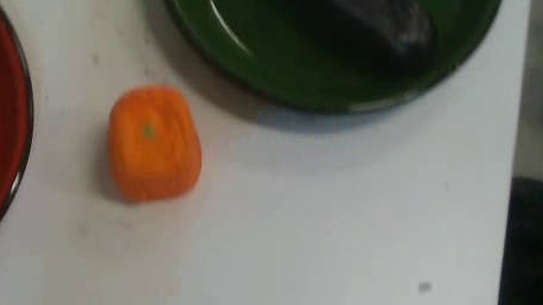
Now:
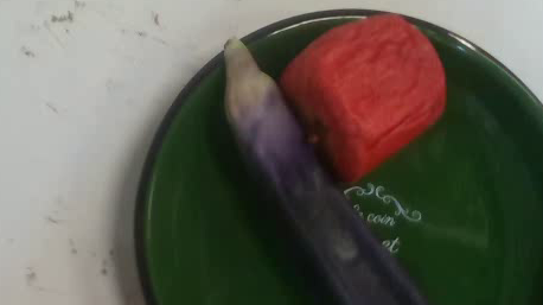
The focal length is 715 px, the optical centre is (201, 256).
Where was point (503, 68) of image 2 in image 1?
out of view
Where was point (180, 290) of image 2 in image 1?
[206, 32]
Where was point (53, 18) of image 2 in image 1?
out of view
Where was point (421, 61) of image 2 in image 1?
out of view
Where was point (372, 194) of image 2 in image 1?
out of view
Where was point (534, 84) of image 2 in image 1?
out of view
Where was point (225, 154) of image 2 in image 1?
out of view
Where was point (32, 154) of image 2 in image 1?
out of view
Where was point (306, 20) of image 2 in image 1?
out of view
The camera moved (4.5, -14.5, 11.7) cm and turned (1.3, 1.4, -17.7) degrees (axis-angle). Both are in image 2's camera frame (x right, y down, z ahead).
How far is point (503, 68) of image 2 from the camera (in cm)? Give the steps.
In image 1: out of view, so can't triangulate
Depth by eye ≈ 36.9 cm
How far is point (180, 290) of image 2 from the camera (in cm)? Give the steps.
In image 1: (206, 32)
Lens distortion: small
Without the rotation = (206, 32) rotated by (-1.3, -1.4, 17.7) degrees = (254, 59)
Disparity in y = 59 − 290 = -231 px
Pixels from centre = 59 − 256 = -197 px
Depth = (focal length × move down − pixels from centre × move ahead) / disparity = (715 × (-14.5) − (-197) × 11.7) / (-231) = (-10367.5 − (-2304.9)) / (-231) = -8062.6 / (-231) = 34.9 cm
